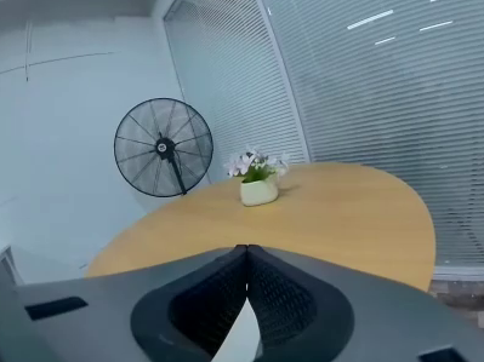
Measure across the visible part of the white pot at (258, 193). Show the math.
Actual size ~ 12.1 cm
Opposite edges: (240, 197), (276, 187)
Apparent size = sqrt((276 - 240)**2 + (197 - 187)**2) = 37 px
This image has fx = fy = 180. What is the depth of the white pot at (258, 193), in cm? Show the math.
Distance = focal length * actual size / apparent size = 180 * 12.1 / 37 = 58.9 cm
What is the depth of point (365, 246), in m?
0.262
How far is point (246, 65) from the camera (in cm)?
107.9
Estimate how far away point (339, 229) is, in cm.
33.4
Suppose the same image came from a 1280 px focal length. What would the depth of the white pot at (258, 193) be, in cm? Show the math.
Distance = focal length * actual size / apparent size = 1280 * 12.1 / 37 = 418.6 cm
